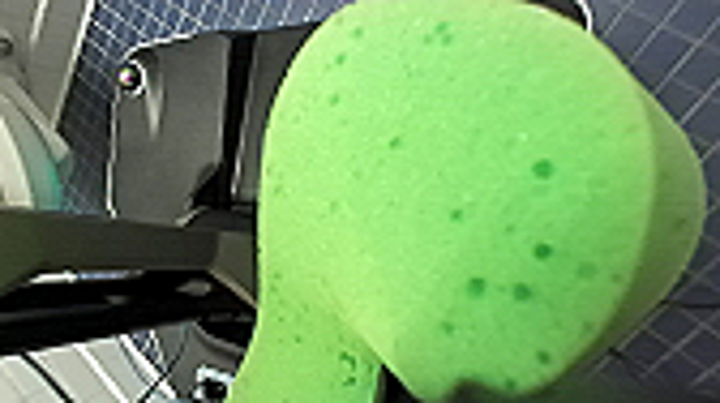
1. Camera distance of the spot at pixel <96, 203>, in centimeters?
107.7
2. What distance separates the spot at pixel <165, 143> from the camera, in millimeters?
546
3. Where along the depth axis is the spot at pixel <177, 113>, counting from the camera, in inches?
21.1
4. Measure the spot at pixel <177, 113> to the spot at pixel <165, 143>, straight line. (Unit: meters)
0.049
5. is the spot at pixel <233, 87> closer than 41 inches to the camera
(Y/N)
Y.
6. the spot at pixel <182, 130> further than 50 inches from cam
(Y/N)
N.
